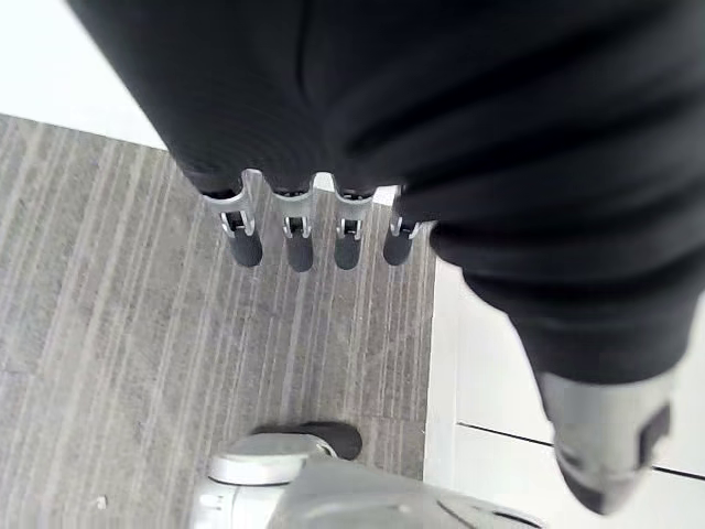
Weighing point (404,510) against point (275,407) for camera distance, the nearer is point (404,510).
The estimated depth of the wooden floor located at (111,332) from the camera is 20.8 inches.
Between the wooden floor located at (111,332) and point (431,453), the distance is 22.6 inches.
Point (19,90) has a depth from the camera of 20.6 inches.
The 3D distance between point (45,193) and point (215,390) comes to 16.8 inches.
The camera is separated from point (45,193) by 21.5 inches.
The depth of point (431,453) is 23.8 inches.
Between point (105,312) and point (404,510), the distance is 22.5 inches.
